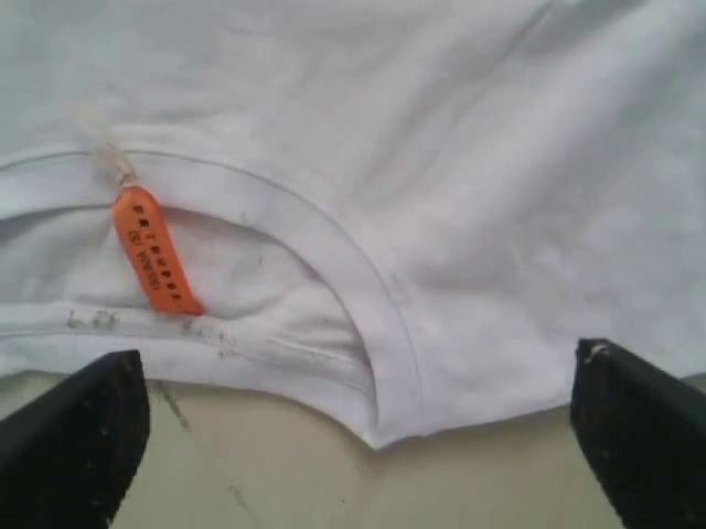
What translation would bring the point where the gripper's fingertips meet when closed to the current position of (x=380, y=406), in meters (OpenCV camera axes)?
(0.010, 0.034, 0.095)

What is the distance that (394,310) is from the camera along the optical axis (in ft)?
0.68

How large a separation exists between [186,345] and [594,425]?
15.0 centimetres

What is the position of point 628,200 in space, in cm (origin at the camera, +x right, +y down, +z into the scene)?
(10.1, -1.5, 20.0)

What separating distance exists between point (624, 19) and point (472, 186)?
7.3 cm

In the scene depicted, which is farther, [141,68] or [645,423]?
[141,68]

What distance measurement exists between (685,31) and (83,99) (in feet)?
0.67

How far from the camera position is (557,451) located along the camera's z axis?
0.737 feet

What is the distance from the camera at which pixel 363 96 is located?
190 mm

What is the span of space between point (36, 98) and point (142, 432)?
0.429 feet

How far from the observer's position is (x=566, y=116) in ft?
0.63

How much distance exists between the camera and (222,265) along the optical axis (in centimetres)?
20.4

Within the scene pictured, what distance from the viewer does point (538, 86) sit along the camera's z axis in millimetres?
189

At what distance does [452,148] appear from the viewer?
0.641 ft

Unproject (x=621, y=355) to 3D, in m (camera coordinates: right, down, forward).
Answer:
(0.052, 0.022, 0.105)

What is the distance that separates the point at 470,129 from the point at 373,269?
0.06 metres

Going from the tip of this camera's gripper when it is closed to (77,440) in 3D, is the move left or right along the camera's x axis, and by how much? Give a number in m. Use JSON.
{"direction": "left", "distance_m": 0.048}

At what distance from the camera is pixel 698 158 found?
194mm

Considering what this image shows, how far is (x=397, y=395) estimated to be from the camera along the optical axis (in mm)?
214

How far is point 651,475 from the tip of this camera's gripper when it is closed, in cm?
5.7

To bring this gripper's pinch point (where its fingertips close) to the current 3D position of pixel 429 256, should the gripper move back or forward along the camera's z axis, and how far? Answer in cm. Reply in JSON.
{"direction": "forward", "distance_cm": 8.5}

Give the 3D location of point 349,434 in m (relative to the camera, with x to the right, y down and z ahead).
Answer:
(-0.001, 0.079, 0.222)

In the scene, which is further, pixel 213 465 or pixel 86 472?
pixel 213 465

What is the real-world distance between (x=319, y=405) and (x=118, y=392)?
122 millimetres
